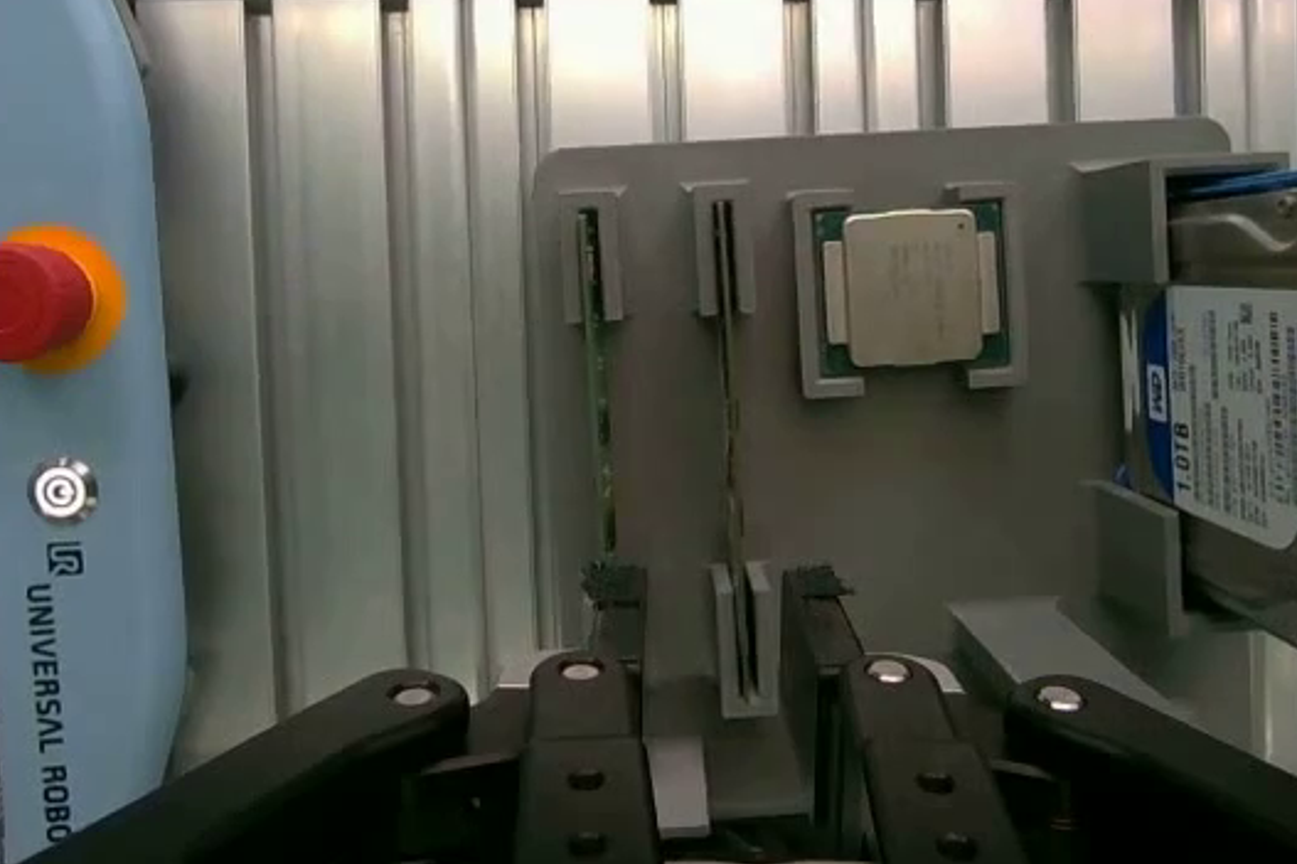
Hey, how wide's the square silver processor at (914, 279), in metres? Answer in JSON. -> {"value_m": 0.038}
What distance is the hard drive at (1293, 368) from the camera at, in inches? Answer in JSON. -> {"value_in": 8.2}
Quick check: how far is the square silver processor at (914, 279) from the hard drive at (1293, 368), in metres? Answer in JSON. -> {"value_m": 0.094}
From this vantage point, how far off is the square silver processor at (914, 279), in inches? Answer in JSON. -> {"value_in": 10.7}
